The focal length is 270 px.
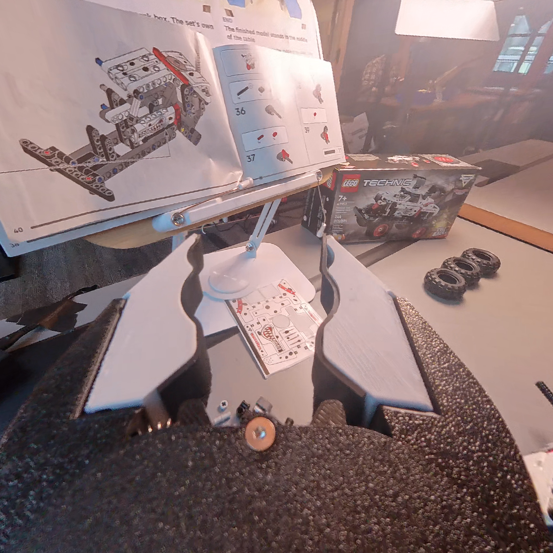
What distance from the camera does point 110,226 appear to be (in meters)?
0.198

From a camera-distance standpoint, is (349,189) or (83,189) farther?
(349,189)

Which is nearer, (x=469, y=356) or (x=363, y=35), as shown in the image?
(x=469, y=356)

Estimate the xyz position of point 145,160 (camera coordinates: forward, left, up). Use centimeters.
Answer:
(20.4, 10.4, 9.3)

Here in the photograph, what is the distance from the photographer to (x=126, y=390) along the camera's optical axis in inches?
2.50

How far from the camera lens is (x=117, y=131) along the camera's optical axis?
0.617 ft

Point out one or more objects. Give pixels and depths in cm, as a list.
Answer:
- white stand (225,202): 24.4 cm
- sticker sheet (273,326): 34.6 cm
- instruction booklet (105,113): 18.2 cm

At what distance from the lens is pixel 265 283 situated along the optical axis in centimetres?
40.7

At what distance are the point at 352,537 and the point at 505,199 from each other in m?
0.857

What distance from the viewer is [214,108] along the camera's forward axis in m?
0.233

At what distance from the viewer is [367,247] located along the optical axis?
51.4cm

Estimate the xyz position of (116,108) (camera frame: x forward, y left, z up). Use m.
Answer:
(0.185, 0.117, 0.123)

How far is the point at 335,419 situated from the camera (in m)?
0.059

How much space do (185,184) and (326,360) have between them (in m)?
0.205

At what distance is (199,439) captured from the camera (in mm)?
52

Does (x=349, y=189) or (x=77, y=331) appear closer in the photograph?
(x=77, y=331)

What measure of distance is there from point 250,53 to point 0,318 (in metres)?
1.547

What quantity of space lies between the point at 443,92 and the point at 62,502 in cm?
72.5
